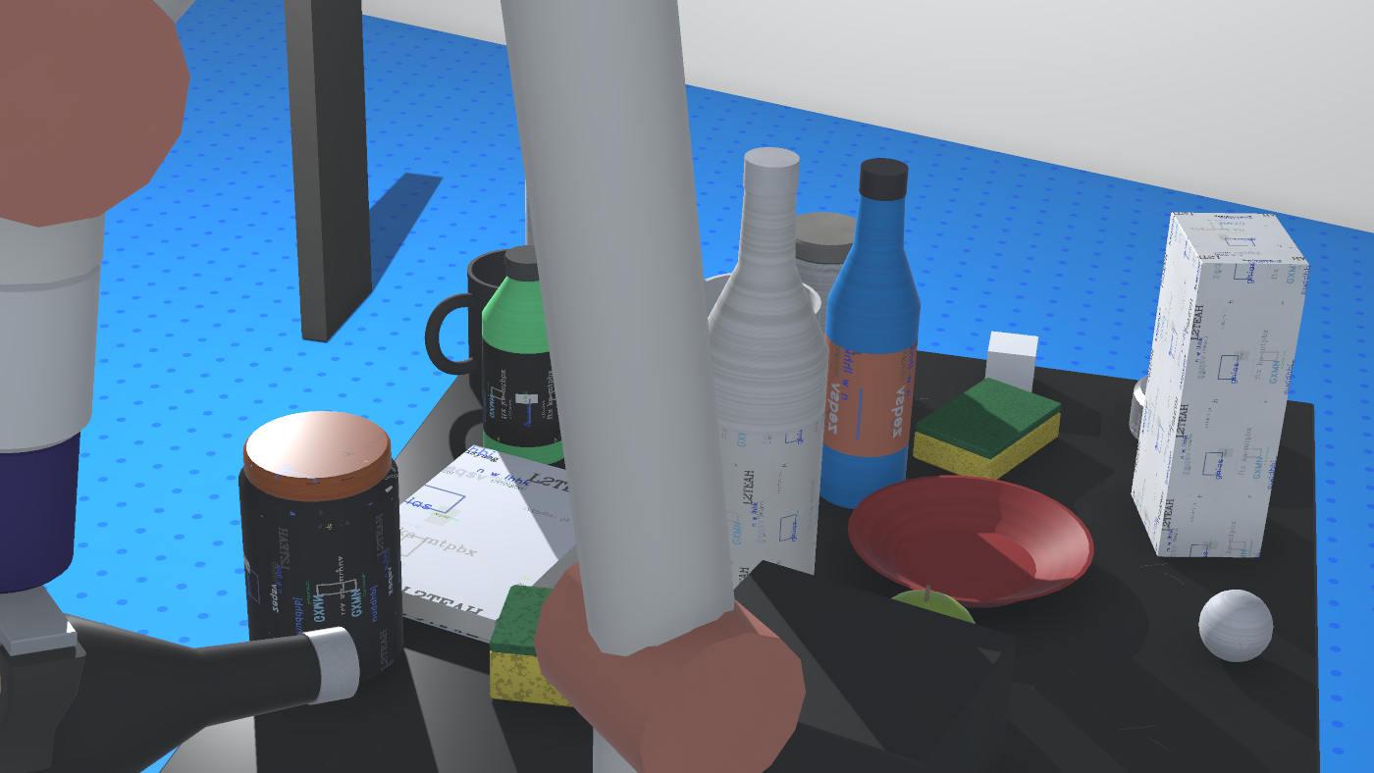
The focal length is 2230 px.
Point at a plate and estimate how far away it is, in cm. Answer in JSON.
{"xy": [971, 539], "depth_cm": 143.4}
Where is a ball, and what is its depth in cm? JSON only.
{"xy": [1236, 625], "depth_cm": 130.0}
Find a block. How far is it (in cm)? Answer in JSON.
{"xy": [1012, 359], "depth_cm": 160.9}
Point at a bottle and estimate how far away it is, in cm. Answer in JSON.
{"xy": [519, 367], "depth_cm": 147.3}
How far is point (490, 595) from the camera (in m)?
1.330
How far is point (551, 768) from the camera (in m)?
1.211
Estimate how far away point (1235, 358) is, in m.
1.364
